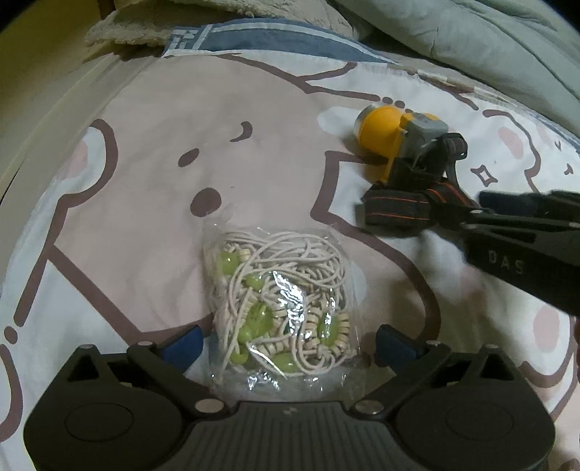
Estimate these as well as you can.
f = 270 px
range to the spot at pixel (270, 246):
15.0 centimetres
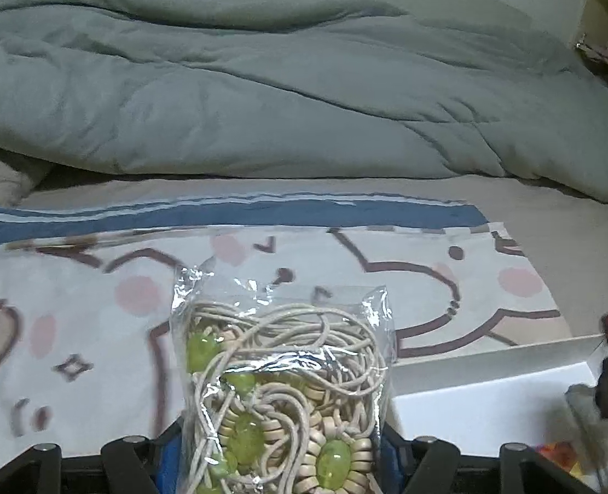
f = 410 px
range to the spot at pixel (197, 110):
57.8 centimetres
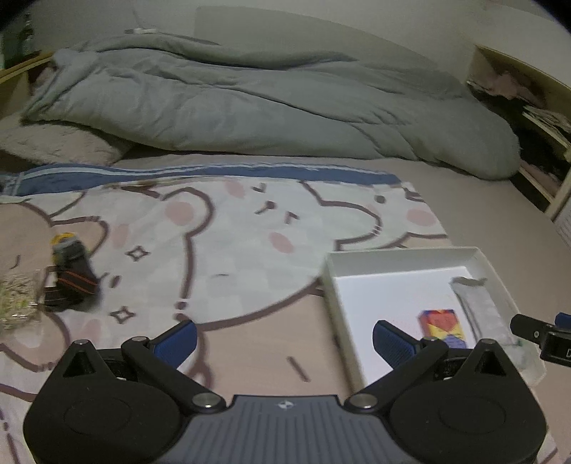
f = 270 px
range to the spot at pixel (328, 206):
48.0 centimetres
